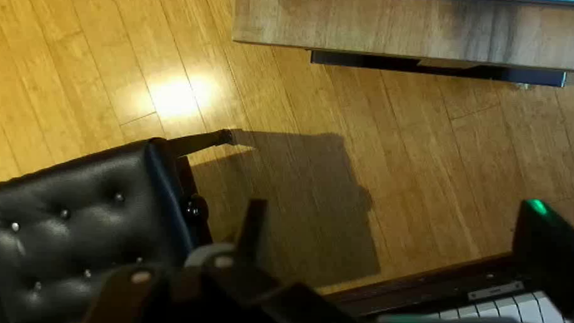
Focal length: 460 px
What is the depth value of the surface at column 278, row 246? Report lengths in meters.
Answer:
It's 1.41m away.
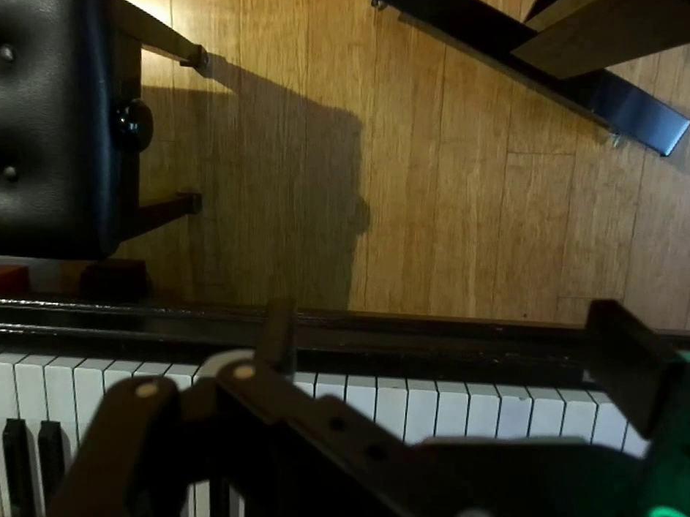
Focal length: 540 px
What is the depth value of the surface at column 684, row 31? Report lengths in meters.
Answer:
It's 0.54m away.
